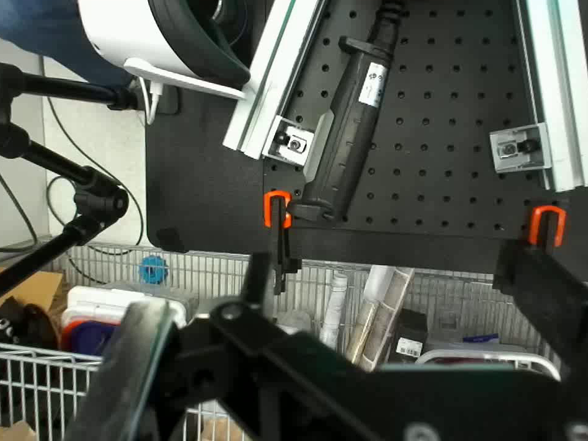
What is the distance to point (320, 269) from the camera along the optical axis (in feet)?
3.86

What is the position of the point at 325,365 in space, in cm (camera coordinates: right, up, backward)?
(0.6, -2.9, -8.9)

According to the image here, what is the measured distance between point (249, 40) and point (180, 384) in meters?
0.43

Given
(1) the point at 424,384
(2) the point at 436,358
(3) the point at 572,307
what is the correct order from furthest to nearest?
(2) the point at 436,358 > (3) the point at 572,307 > (1) the point at 424,384

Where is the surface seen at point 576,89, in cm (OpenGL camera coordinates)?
(24.3, 11.3, -37.6)

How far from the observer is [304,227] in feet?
1.58

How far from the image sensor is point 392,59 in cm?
42.8

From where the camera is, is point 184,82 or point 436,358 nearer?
point 184,82

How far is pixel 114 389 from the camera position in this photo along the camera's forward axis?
0.09 metres

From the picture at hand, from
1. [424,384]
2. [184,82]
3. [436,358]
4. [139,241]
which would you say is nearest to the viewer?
[424,384]

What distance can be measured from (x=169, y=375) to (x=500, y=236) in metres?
0.41

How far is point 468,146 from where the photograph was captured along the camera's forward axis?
42.8 cm

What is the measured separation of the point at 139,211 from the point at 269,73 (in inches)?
38.70

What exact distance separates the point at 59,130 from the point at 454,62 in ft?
4.13

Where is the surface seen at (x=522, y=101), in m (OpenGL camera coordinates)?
(0.213, 0.111, -0.410)

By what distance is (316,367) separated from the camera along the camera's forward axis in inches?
3.51

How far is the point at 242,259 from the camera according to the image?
125.9cm

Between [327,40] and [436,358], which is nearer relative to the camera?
[327,40]

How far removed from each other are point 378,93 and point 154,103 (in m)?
0.23

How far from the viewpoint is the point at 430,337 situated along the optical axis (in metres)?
1.07

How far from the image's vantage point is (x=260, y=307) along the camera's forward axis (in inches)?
4.91

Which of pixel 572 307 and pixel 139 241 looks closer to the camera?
pixel 572 307

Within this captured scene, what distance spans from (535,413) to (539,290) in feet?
0.23
